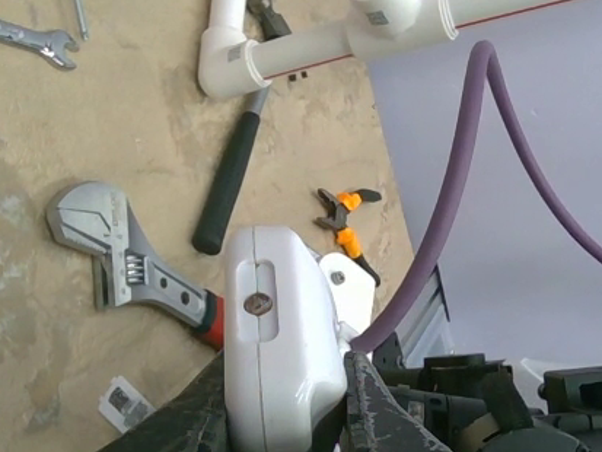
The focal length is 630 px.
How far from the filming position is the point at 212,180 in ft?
1.494

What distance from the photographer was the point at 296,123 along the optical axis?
22.88 inches

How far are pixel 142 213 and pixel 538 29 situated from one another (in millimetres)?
536

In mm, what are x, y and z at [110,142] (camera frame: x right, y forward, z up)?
(-111, 375, 49)

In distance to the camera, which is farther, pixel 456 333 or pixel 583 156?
pixel 456 333

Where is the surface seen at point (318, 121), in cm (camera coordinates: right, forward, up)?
(1.8, 62.3, 10.2)

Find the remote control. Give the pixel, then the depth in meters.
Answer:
(276, 324), 0.108 meters

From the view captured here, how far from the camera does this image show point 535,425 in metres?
0.233

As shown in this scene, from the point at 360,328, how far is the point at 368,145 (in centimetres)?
49.1

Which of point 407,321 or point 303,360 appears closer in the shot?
point 303,360

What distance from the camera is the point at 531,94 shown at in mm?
736

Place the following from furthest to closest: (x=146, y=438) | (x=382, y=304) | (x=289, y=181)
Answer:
(x=382, y=304), (x=289, y=181), (x=146, y=438)

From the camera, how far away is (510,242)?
0.801 meters

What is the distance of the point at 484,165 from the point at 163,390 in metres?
0.545

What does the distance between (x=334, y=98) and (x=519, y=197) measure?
0.284 meters

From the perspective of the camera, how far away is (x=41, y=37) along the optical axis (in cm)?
33.9

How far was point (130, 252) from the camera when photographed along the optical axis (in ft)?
1.161

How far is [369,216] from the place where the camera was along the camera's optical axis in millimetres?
695
